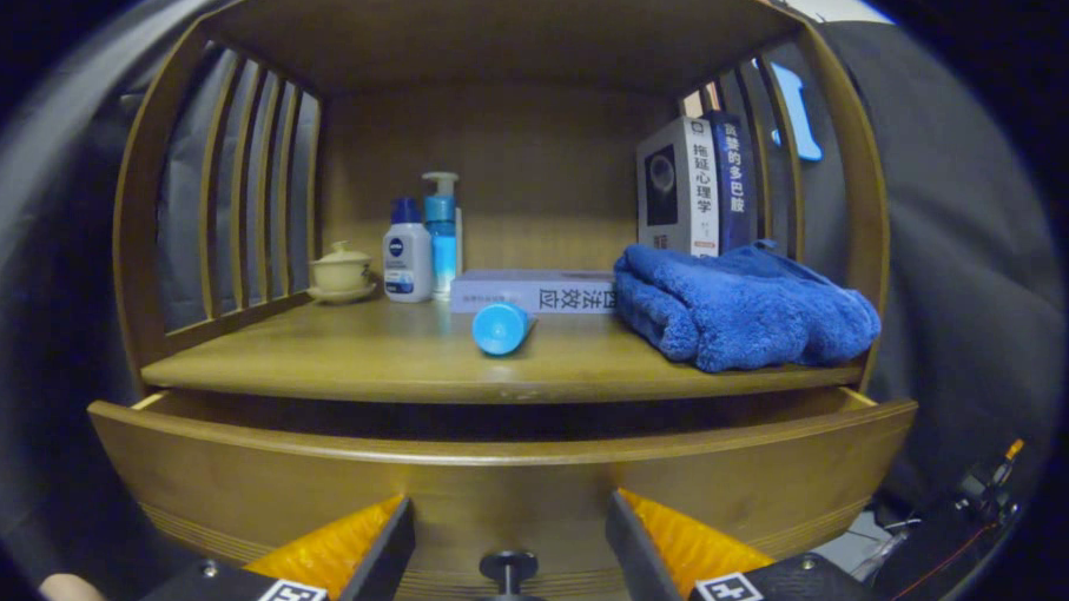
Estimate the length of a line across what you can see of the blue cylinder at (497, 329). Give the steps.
Physical size ≈ 3.4 cm
Edges: (472, 329), (529, 329)
Apparent size = 529 − 472 = 57 px
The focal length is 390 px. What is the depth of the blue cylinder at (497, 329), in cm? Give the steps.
Depth = focal length × physical size / apparent size = 390 × 3.4 / 57 = 23.3 cm
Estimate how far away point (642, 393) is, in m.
0.199
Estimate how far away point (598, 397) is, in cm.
20.0
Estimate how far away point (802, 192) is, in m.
0.248
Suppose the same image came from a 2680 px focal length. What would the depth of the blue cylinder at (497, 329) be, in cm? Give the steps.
Depth = focal length × physical size / apparent size = 2680 × 3.4 / 57 = 159.9 cm
